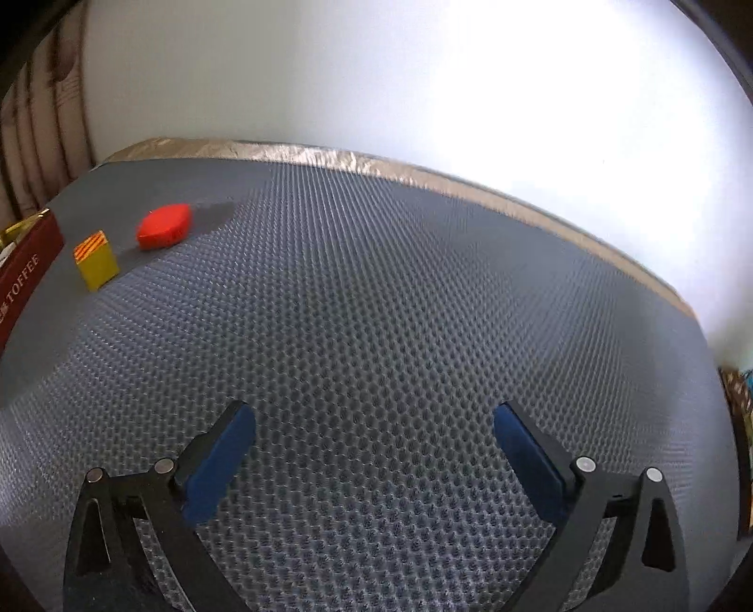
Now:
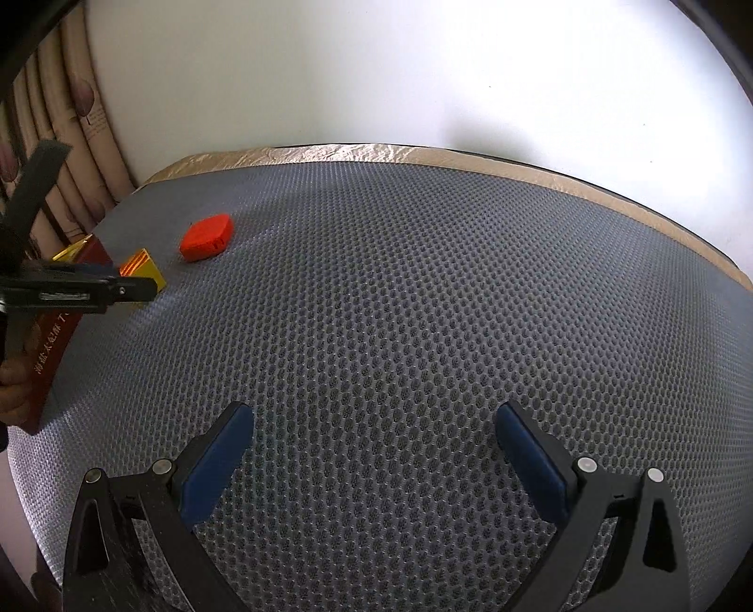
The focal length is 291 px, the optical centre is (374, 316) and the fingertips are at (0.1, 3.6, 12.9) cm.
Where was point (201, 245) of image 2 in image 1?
[159, 234]
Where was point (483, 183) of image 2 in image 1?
[443, 202]
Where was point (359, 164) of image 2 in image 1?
[322, 170]
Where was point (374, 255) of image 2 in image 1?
[347, 261]
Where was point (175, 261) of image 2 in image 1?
[130, 248]
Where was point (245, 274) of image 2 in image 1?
[210, 268]
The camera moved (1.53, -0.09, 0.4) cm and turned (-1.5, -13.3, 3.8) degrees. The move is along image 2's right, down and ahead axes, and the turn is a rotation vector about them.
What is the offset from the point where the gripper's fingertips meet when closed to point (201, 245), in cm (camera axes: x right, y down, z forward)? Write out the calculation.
Match in image 1: (159, 234)
Lens distortion: too large to triangulate
Estimated depth ≈ 20.2 cm
Right of the camera ≈ -14.1 cm
Down from the camera ≈ -5.8 cm
From the fingertips = (right, down, depth) - fingertips = (-14.1, -5.8, 20.2) - (0.1, 3.6, 12.9) = (-14.2, -9.4, 7.3) cm
Between the fingers? no
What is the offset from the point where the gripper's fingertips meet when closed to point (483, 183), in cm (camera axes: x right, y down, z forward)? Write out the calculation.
Match in image 1: (443, 202)
Lens distortion: too large to triangulate
Estimated depth ≈ 24.0 cm
Right of the camera ≈ 10.3 cm
Down from the camera ≈ -12.6 cm
From the fingertips = (right, down, depth) - fingertips = (10.3, -12.6, 24.0) - (0.1, 3.6, 12.9) = (10.2, -16.2, 11.1) cm
Between the fingers? no
